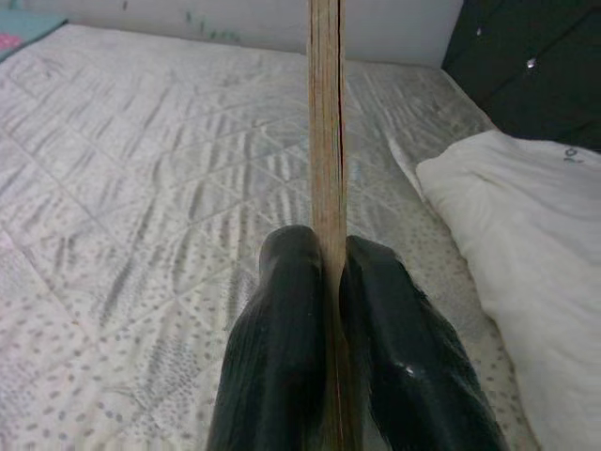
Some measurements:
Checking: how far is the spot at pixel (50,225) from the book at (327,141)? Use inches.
21.8 in.
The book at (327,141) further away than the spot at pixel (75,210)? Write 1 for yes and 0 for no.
0
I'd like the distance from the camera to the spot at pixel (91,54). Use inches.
38.4 in.
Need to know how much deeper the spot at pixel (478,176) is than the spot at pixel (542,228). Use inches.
4.8 in.
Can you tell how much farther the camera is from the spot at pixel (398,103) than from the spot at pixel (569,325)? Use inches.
24.8 in.
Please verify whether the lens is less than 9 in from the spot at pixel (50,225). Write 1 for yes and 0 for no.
0
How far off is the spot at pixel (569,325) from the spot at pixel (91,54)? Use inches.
44.3 in.
